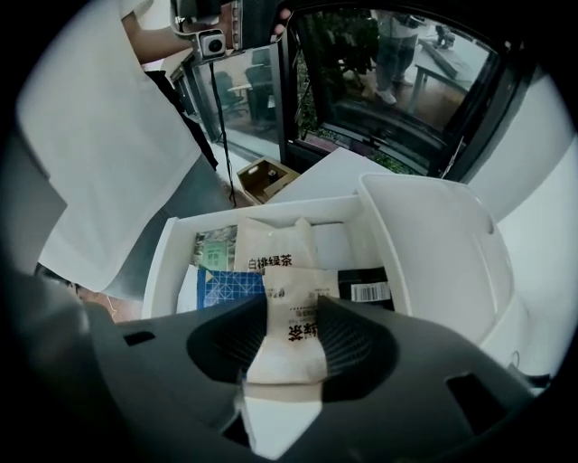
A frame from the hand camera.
[INFO] distance from camera to the green packet @ (212, 246): 15.5 centimetres
[INFO] closer to viewer the blue packet @ (226, 288) vs pixel (322, 217): the blue packet @ (226, 288)
[INFO] depth reading for the black packet @ (367, 290): 11.0 centimetres
[INFO] camera range to pixel (308, 222): 15.9 centimetres
